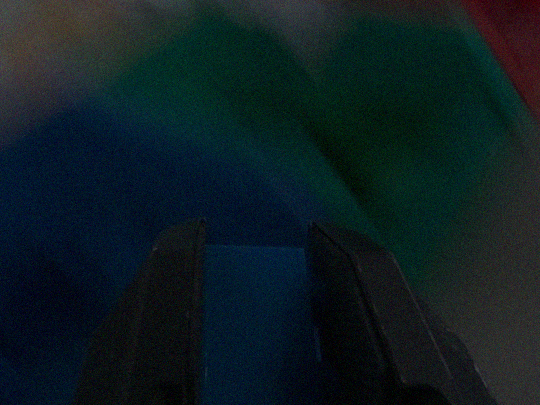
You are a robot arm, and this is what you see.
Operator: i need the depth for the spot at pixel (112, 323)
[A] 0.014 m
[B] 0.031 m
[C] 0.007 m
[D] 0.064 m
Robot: D
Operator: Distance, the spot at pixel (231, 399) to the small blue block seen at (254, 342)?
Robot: 0.010 m.
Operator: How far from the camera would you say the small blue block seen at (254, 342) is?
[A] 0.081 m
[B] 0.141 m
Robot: A
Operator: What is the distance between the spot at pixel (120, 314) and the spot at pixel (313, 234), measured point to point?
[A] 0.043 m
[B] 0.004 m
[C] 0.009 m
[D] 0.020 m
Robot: A
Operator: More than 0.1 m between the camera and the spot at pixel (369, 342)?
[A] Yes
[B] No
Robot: B
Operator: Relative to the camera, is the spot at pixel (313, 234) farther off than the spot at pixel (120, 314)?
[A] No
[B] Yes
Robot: B
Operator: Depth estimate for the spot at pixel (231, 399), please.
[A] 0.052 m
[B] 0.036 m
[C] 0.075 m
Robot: C
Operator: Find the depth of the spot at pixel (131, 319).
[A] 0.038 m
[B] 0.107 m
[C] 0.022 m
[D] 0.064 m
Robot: D
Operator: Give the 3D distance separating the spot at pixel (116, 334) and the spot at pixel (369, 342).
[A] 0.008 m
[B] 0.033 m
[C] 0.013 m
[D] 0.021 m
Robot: B
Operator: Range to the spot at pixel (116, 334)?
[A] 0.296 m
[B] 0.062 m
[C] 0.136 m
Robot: B
